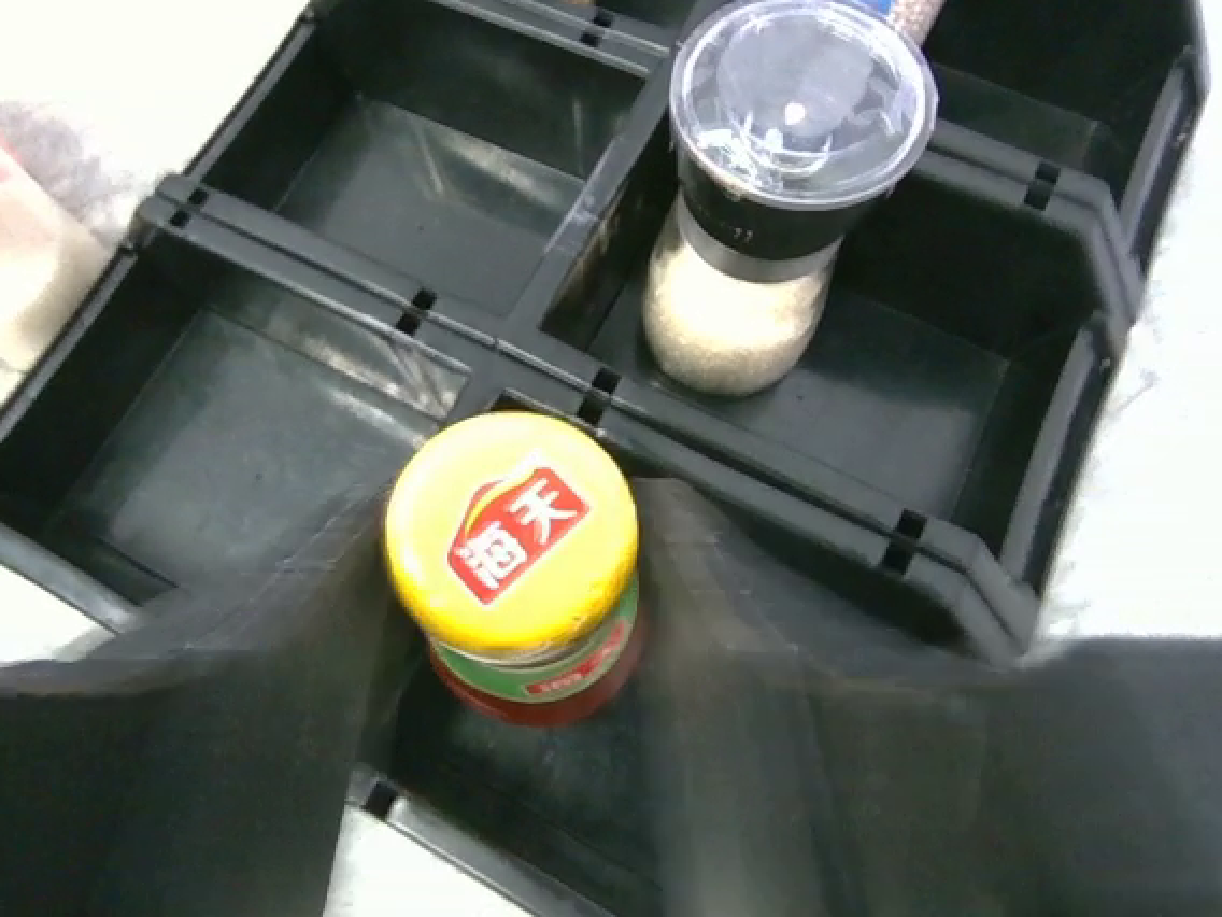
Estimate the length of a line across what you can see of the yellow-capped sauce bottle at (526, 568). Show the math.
Real size ≈ 3.1 cm
Endpoints: (392, 577), (635, 561)
Size in pixels = √((635 - 392)² + (577 - 561)²) = 244 px
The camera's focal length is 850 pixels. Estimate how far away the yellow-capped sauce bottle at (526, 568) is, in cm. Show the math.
Distance = focal length × real size / size in pixels = 850 × 3.1 / 244 = 10.8 cm
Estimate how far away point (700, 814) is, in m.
0.092
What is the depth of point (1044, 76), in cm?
34.5
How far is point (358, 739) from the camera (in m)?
0.118
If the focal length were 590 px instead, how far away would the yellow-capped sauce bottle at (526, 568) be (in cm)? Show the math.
Distance = focal length × real size / size in pixels = 590 × 3.1 / 244 = 7.5 cm
